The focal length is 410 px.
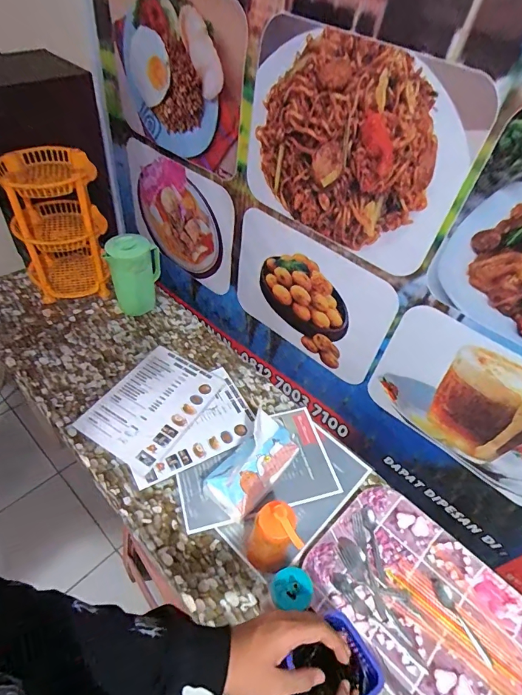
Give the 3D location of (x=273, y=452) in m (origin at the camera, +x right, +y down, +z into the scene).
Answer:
(0.025, 0.213, 0.813)

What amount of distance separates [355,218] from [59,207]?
80.5 centimetres

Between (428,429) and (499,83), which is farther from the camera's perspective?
(428,429)

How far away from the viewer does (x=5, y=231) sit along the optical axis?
1448 millimetres

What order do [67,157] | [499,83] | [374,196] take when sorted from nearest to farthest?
[499,83] → [374,196] → [67,157]

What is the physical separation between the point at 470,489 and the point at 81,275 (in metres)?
1.341

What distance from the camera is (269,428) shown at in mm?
810

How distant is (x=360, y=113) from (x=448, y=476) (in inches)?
41.53

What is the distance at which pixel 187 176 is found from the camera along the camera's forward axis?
4.395ft

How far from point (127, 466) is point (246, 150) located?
2.941ft

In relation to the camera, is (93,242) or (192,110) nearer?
(93,242)

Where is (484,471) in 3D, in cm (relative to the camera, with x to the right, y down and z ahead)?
(63.5, 35.5, 116.6)

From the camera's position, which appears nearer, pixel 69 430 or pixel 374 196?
pixel 69 430

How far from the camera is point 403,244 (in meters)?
1.000

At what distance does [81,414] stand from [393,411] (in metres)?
0.914

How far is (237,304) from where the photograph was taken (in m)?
1.602

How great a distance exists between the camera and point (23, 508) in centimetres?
151.0

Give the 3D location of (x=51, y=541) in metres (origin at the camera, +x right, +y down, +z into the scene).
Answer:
(-0.778, 0.722, 1.454)

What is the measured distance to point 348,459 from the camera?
35.56 inches

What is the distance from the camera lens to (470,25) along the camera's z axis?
27.82 inches

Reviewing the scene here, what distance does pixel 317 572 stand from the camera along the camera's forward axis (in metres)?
0.729

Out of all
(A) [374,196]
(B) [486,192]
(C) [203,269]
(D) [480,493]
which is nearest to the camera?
(B) [486,192]

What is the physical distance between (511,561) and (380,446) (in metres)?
0.499
